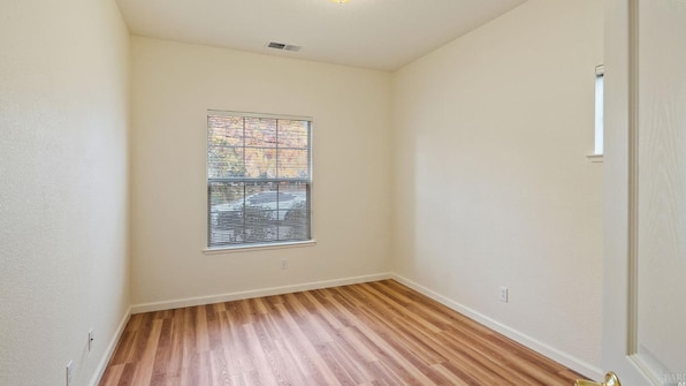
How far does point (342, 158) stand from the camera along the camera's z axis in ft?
13.6

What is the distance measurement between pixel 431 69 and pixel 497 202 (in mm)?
1646

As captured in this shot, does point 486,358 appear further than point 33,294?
Yes

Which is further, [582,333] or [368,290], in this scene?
[368,290]

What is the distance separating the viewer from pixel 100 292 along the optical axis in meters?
2.20

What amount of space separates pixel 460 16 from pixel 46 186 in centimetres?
303

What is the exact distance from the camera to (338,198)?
415 cm

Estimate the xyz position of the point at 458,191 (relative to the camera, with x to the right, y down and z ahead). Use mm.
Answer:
(1131, -12, 3376)

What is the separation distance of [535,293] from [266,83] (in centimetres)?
322

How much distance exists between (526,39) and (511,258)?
5.65ft

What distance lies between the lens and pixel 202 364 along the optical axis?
2362 millimetres

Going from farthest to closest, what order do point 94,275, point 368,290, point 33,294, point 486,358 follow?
point 368,290 → point 486,358 → point 94,275 → point 33,294

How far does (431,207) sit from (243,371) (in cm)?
243

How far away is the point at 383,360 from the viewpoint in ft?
8.03

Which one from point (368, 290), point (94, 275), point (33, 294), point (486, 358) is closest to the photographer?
point (33, 294)

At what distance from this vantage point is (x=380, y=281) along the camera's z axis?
14.3 feet

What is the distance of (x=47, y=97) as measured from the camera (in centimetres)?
138

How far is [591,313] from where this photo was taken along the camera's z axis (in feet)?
7.42

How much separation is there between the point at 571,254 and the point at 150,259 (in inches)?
141

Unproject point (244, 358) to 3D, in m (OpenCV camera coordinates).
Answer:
(-0.71, 1.18, 2.45)

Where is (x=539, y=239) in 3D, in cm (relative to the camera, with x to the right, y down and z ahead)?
(147, 34, 259)

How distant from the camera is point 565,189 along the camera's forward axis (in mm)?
2394

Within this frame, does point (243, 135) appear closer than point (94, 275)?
No
